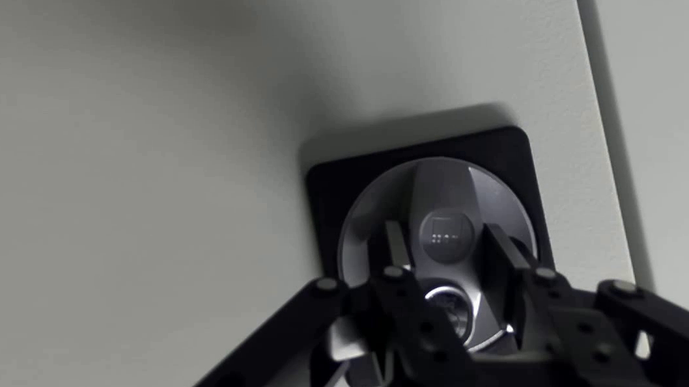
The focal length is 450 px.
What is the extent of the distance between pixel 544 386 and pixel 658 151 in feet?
0.454

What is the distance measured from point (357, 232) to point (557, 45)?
108 mm

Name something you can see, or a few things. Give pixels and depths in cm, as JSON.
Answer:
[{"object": "ridge", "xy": [445, 187], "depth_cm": 16.3}, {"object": "smooth grey cabinet door", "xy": [107, 192], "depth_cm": 16.6}]

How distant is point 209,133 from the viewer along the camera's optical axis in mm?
168

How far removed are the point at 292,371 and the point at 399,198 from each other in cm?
8.9

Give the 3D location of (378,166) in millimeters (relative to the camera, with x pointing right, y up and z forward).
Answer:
(13, 10, 168)

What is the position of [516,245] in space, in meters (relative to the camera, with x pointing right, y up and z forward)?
(0.061, -0.018, 0.156)

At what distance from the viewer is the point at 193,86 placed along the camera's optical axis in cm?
16.8

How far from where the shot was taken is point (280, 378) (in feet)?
0.291

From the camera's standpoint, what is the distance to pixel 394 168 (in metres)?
0.167

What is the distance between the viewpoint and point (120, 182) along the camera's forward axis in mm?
167

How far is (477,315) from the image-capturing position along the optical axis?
0.527 feet

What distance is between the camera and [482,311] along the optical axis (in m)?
0.162

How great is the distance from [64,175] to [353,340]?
0.405 feet

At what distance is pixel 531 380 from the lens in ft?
0.278
